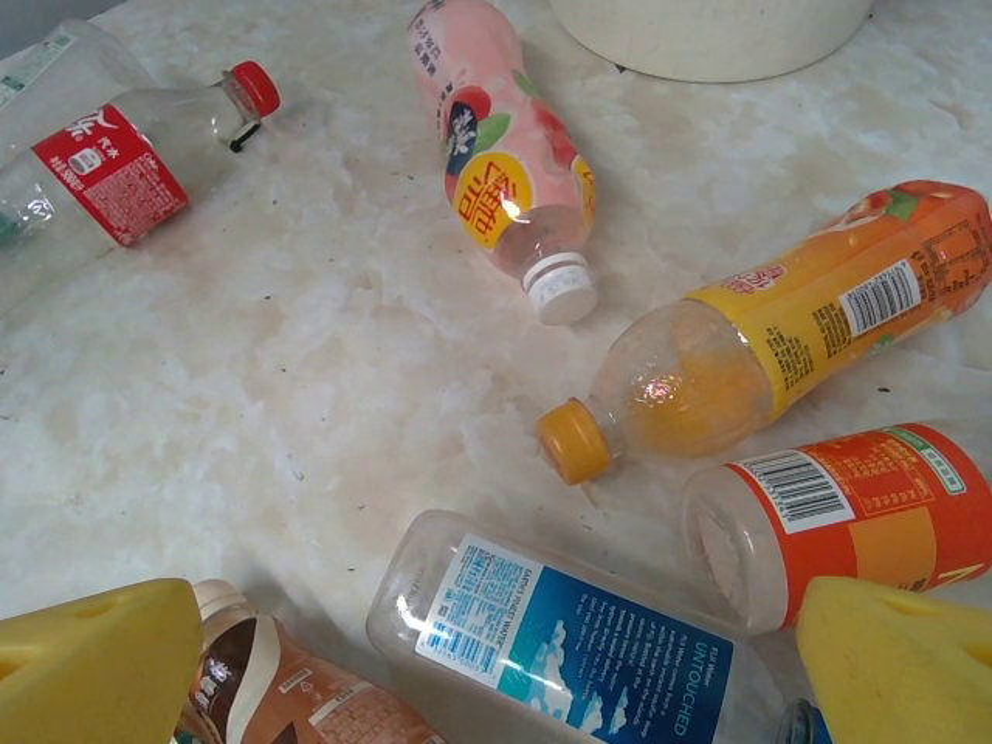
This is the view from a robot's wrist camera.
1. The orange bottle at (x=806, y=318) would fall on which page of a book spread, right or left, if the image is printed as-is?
right
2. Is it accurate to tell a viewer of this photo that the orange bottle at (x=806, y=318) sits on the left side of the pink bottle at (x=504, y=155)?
no
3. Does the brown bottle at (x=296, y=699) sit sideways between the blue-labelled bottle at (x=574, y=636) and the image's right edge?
no
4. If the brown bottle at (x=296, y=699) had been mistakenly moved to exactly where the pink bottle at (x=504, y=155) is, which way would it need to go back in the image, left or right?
left
